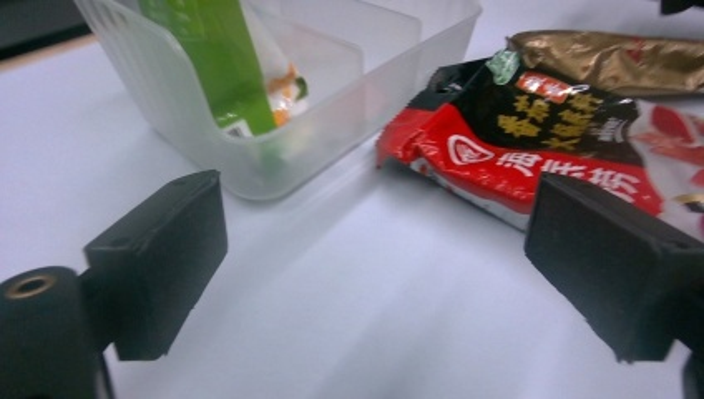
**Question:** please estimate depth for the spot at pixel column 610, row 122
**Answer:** 22.2 cm.

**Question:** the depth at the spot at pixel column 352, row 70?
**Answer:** 20.4 cm.

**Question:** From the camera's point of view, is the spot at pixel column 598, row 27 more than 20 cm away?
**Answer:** Yes.

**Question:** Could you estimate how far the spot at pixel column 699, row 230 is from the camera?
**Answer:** 14.6 cm.

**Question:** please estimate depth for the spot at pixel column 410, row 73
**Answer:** 22.9 cm.

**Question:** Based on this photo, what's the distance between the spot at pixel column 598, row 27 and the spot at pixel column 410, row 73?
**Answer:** 29.9 cm.

